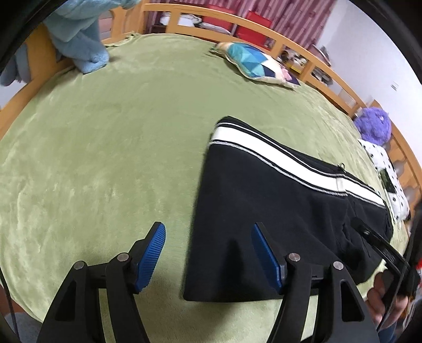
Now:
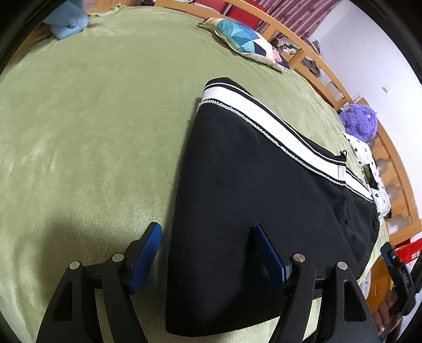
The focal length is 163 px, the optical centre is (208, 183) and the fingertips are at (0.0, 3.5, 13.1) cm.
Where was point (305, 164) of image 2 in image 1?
[302, 181]
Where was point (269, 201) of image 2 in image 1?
[271, 213]
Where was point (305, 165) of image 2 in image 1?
[301, 182]
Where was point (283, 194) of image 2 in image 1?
[283, 207]
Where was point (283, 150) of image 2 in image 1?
[279, 172]
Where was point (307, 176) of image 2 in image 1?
[303, 192]
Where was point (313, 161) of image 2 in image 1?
[310, 178]
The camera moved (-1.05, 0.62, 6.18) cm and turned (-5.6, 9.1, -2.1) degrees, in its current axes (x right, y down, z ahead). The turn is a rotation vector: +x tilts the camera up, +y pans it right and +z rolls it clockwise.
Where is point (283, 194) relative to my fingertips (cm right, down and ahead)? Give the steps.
In image 1: (283, 207)
Lens distortion: too large to triangulate
Estimated depth ~ 15.8 cm
Right of the camera ~ 7.9 cm
Down from the camera ~ 1.2 cm
From the fingertips = (right, down, depth) - fingertips = (7.9, 1.2, 15.8) - (0.0, 3.5, 13.1) = (7.9, -2.3, 2.7) cm
Between the fingers? no
